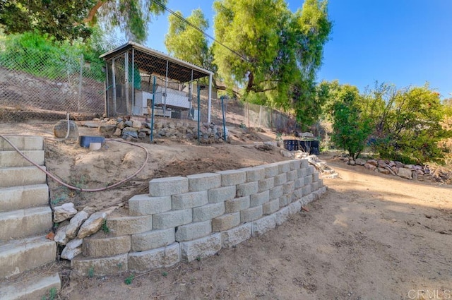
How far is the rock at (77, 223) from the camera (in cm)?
185.1
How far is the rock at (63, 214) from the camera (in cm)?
193.9
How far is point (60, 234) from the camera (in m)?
1.80
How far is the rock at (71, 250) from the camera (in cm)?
178.5
